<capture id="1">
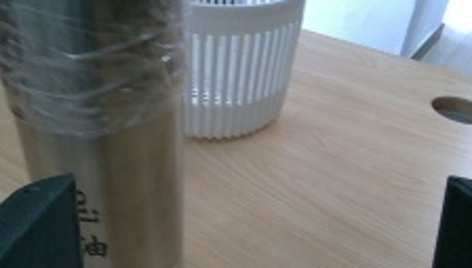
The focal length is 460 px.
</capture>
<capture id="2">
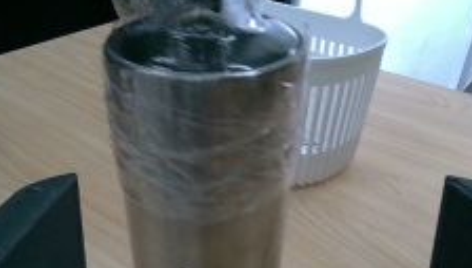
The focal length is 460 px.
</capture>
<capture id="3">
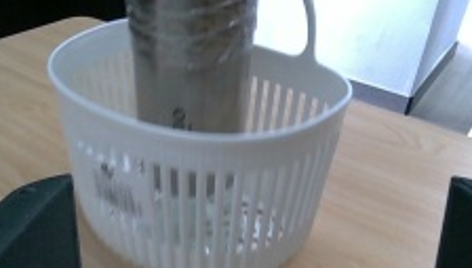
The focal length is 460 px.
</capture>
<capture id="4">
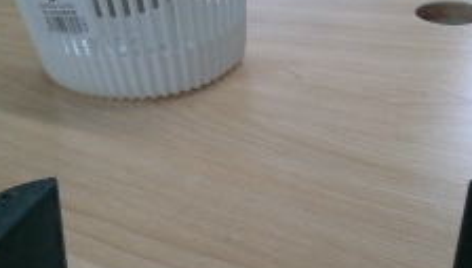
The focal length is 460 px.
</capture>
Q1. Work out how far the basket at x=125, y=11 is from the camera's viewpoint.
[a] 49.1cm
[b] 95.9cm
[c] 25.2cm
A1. [c]

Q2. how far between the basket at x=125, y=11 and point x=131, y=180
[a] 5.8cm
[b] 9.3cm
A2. [b]

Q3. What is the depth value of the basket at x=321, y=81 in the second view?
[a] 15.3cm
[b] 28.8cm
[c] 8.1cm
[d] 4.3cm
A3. [b]

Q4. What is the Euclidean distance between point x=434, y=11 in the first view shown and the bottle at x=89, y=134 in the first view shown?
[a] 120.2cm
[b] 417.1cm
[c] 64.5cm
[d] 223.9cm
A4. [d]

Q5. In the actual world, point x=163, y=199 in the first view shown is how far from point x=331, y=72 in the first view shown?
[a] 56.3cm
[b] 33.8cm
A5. [b]

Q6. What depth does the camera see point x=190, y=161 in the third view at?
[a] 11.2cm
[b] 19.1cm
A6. [b]

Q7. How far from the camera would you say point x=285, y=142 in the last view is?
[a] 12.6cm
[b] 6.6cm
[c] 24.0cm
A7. [c]

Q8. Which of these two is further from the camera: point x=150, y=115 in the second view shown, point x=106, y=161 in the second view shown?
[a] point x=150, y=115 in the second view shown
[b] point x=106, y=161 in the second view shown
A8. [b]

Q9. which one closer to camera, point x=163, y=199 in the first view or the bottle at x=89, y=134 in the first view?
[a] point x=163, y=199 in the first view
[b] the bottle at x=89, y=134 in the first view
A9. [b]

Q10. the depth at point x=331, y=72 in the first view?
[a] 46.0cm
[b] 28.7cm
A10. [a]

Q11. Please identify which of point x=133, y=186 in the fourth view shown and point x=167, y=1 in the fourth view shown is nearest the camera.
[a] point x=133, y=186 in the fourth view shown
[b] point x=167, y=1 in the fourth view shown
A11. [a]

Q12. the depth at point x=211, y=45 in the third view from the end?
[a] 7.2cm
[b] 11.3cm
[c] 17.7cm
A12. [b]

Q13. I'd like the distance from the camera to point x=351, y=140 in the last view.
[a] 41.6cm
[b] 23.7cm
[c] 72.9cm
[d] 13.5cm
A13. [b]

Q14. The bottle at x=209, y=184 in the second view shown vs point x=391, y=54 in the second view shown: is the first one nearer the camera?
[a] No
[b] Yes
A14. [b]

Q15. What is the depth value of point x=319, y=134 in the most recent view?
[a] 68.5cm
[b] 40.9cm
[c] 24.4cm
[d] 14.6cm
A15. [c]

